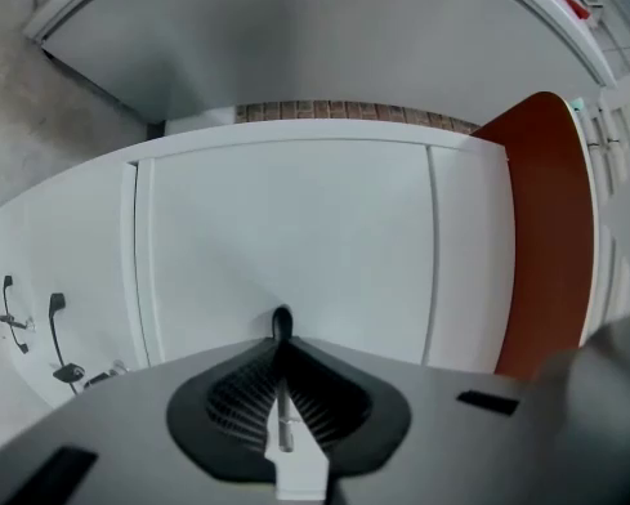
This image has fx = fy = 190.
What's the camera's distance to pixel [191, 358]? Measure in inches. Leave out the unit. 2.7
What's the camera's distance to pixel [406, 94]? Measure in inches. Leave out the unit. 18.9
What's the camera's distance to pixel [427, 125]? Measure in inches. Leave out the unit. 24.2
